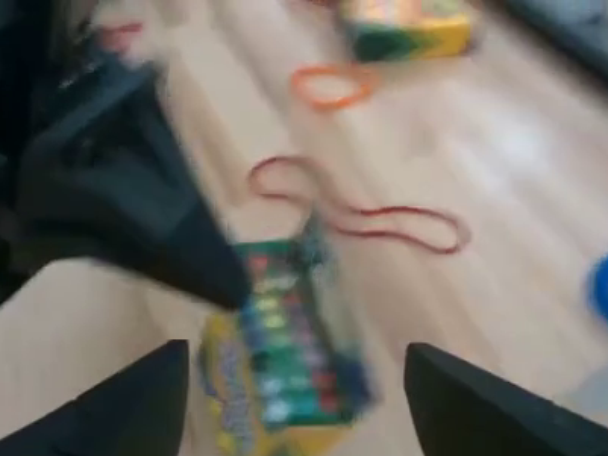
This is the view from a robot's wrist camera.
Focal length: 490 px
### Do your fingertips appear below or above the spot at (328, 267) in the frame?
Below.

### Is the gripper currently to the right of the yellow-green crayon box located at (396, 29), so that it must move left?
No.

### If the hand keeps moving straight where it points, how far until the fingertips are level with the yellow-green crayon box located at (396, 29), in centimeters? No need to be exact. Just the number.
34

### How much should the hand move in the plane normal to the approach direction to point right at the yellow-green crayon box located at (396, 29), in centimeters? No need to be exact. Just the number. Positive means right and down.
10, -10

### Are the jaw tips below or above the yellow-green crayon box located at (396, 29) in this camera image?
Below.

